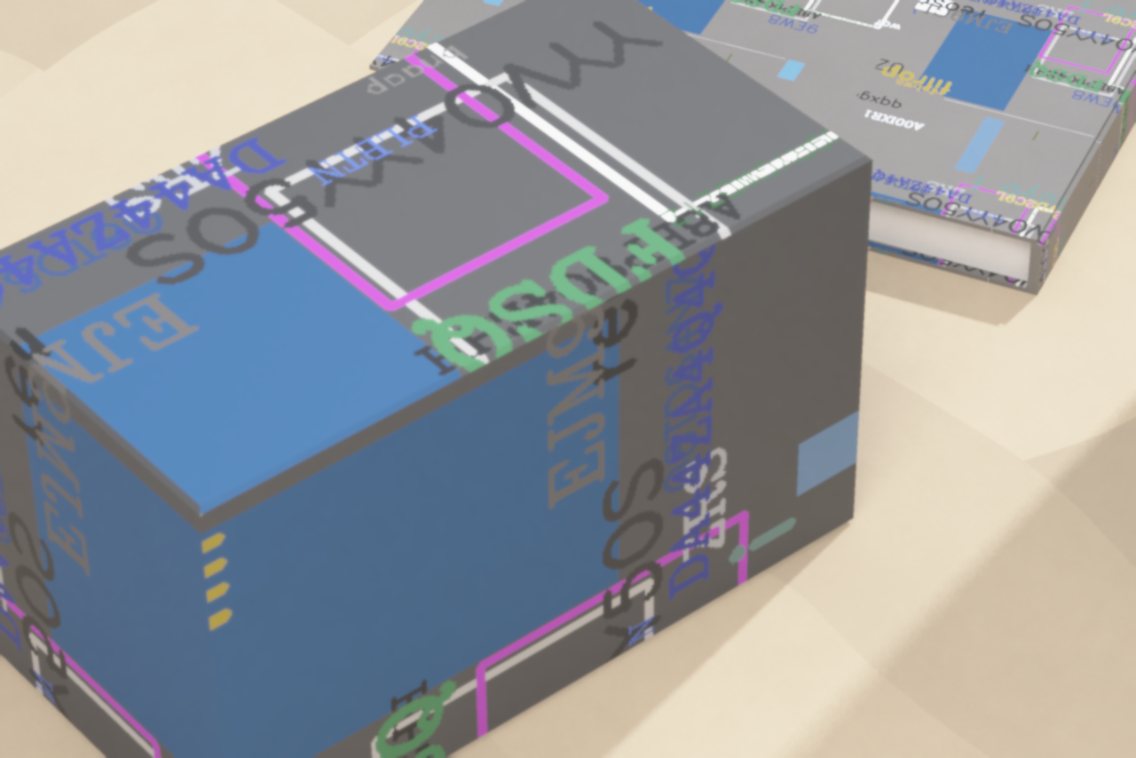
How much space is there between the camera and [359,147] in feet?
2.00

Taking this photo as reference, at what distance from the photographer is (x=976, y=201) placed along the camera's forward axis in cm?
70.1

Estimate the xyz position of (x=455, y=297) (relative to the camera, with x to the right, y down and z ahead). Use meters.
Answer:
(-0.017, -0.012, 0.579)

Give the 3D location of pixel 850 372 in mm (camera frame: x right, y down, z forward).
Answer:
(46, -1, 632)

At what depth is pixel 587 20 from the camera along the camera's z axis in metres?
0.63

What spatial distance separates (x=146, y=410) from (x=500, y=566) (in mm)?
66

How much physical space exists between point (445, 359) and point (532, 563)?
1.85 inches

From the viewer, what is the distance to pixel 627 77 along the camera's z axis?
62.2 centimetres

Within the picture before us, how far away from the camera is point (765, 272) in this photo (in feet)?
1.98

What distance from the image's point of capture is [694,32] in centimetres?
74.2

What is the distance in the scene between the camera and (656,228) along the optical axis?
592 mm

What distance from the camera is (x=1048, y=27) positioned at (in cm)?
74.3

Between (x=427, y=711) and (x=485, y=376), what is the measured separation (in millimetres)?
62

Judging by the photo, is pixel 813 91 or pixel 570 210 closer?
pixel 570 210

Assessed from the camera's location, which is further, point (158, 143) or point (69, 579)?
point (158, 143)

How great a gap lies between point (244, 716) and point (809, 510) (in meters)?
0.12

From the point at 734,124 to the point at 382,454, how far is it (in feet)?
0.29

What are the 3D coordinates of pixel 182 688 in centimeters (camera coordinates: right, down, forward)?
(-5.7, 4.6, 57.6)

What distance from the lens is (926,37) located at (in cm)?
74.1
